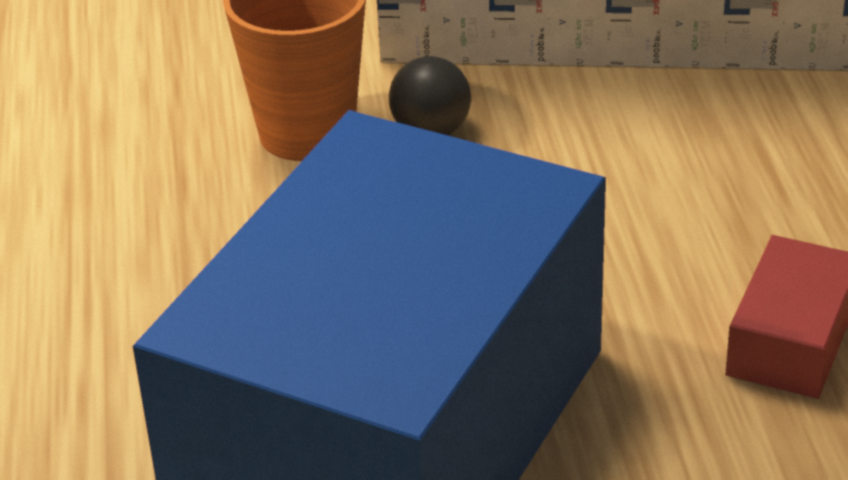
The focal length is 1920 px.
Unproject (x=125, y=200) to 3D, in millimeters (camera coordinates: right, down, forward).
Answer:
(-140, -18, 897)

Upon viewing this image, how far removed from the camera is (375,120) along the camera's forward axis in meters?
0.780

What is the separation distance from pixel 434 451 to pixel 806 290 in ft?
0.689

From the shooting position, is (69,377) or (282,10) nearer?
(69,377)

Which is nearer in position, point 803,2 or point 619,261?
point 619,261

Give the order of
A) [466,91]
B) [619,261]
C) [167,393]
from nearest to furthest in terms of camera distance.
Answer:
[167,393], [619,261], [466,91]

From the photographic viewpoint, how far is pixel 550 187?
2.430 feet

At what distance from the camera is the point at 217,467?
696 millimetres

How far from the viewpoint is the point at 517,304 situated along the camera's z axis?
0.689m

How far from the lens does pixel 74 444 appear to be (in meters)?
0.770

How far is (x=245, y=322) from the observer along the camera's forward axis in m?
0.684

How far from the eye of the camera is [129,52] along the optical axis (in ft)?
3.274

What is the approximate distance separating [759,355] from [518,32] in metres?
0.257

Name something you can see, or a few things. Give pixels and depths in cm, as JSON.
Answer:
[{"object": "cup", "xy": [298, 67], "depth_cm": 87.5}, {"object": "block", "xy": [791, 317], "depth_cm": 77.2}]

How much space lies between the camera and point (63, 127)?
0.946 metres

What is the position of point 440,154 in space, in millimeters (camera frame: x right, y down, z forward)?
(7, -34, 760)

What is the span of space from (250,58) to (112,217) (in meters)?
0.097

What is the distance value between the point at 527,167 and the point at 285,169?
193 mm
